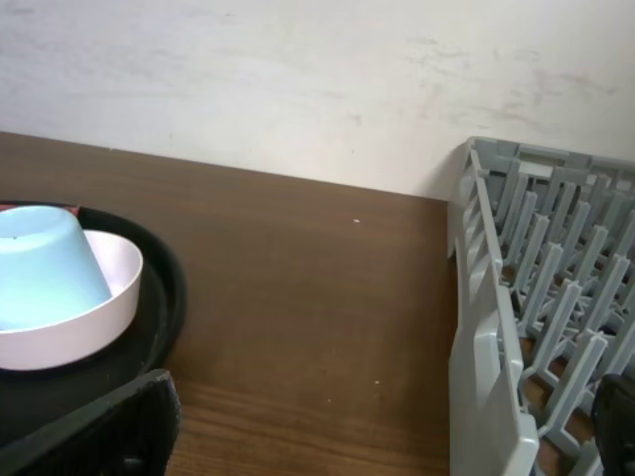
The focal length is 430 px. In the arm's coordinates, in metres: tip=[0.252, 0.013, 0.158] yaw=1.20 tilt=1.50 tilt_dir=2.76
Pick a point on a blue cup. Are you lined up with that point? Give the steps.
Blue cup: at (33, 265)
Where the gripper would land if lowered vertically: below the image
Error right in the image ≈ -0.197 m
Error up in the image ≈ 0.145 m
Image right, in the arm's axes = (cos(yaw), sin(yaw)) = (cos(1.20), sin(1.20)) = (0.362, 0.932)
Image up, in the arm's axes = (-sin(yaw), cos(yaw)) = (-0.932, 0.362)
Move = error right × image right + error up × image up = -0.197 × (0.362, 0.932) + 0.145 × (-0.932, 0.362) = (-0.206, -0.131) m
Goal = tip + move = (0.252, 0.013) + (-0.206, -0.131) = (0.046, -0.118) m
Distance to move = √((-0.206)² + (-0.131)²) = 0.244 m
Lined up (within 0.02 m)? 0.244 ≥ 0.02, so no
